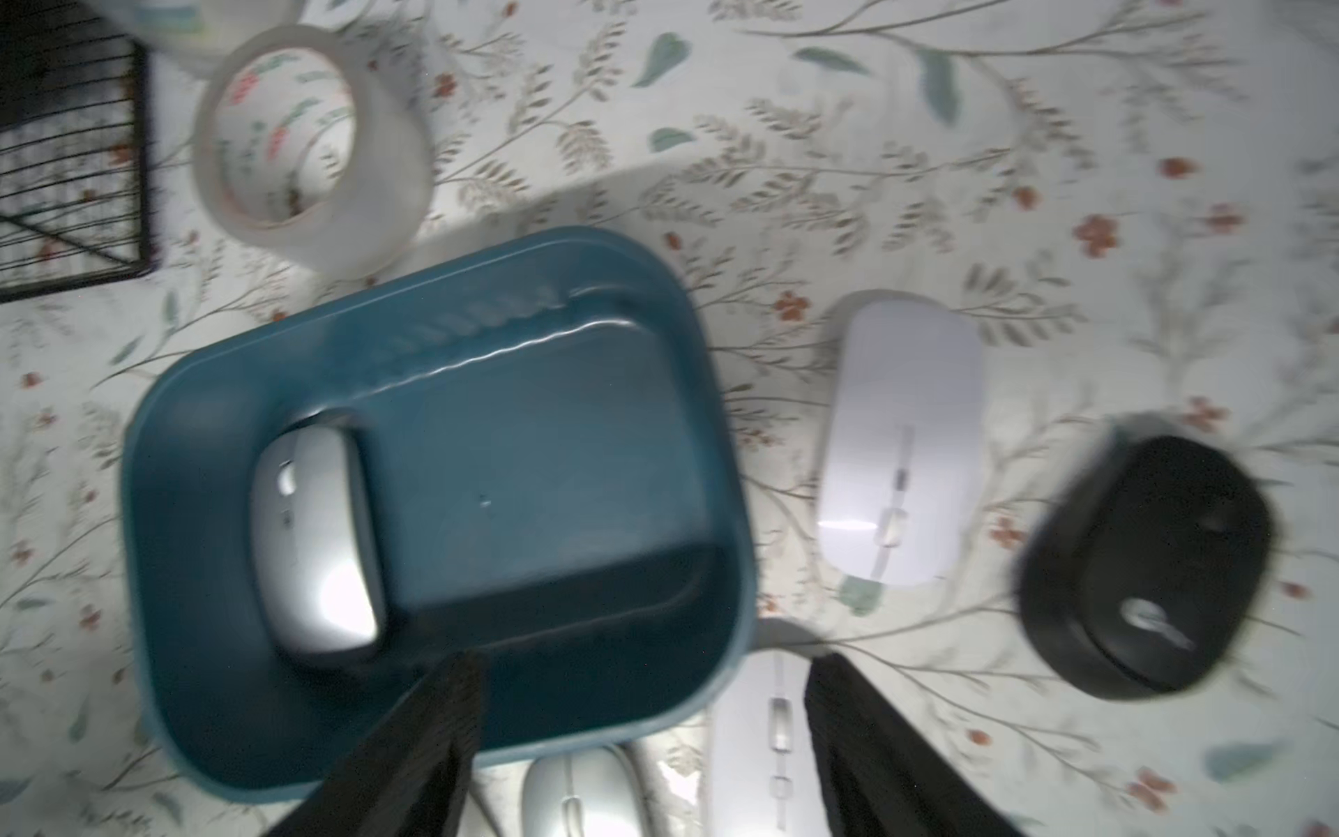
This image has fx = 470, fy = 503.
The true width of the white oval plastic mouse is 63 mm.
